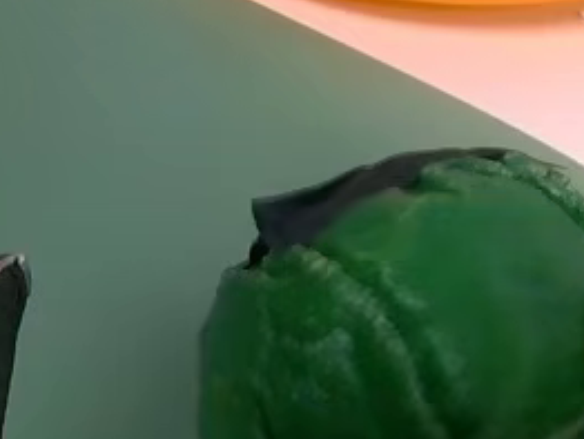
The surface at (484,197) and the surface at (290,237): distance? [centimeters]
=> 2.3 cm.
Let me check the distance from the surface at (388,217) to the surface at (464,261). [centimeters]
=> 1.0 cm.
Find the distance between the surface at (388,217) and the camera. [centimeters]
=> 10.3 cm.
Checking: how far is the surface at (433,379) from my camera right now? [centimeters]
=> 9.4 cm.
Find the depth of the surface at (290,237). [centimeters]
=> 10.8 cm.
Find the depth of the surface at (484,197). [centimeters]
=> 10.4 cm.
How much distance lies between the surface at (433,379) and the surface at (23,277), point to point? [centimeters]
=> 4.5 cm.
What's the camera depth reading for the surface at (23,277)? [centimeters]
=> 9.5 cm.
